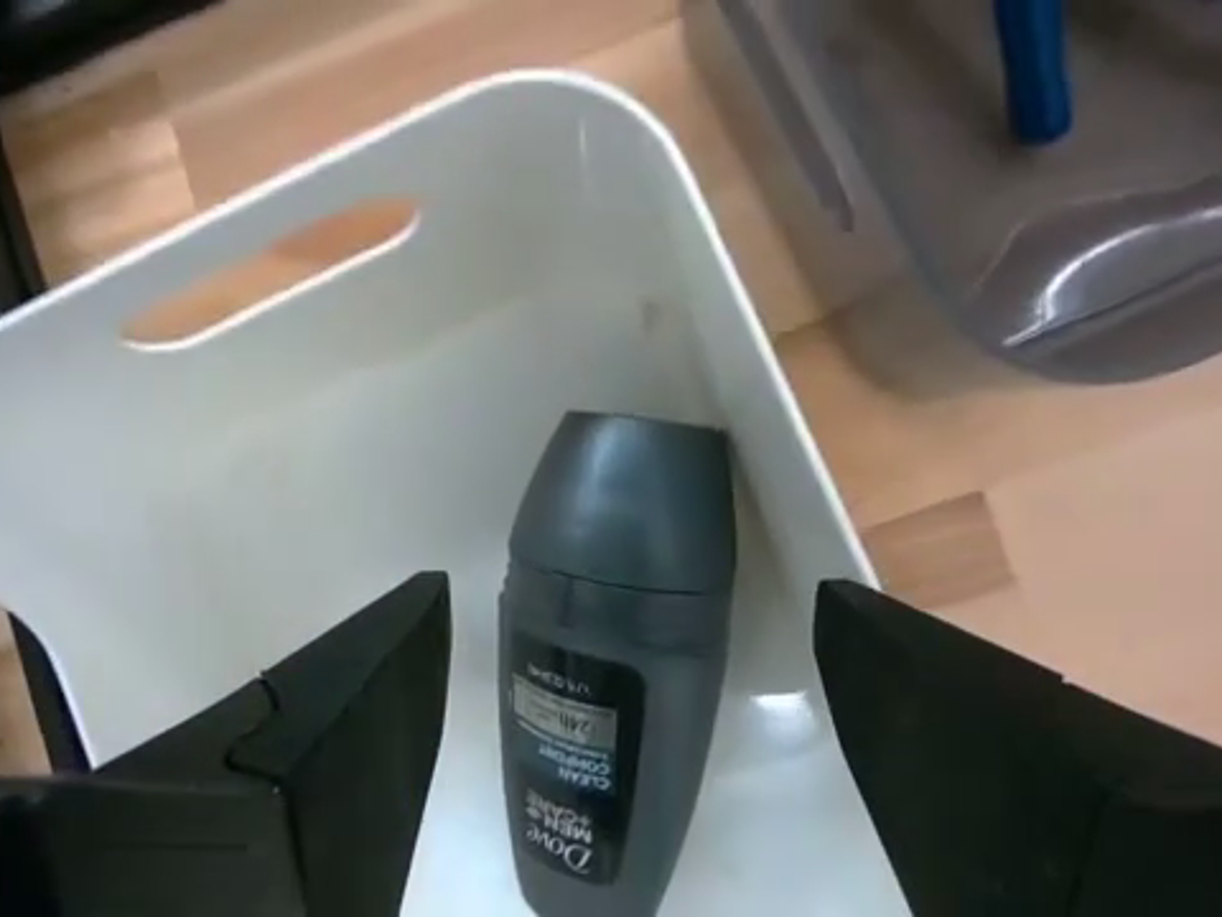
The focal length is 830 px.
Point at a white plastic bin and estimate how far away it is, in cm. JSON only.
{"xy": [187, 492], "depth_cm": 19.7}
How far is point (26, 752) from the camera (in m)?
0.211
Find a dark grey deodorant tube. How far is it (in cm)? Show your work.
Position in the image: (617, 589)
Opposite edges: (500, 659), (721, 677)
Size in pixels = sqrt((721 - 500)^2 + (677 - 659)^2) = 222 px
Physical size ≈ 4.0 cm
Depth = focal length * physical size / size in pixels = 830 * 4.0 / 222 = 15.0 cm
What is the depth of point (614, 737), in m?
0.143
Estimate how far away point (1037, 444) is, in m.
0.181
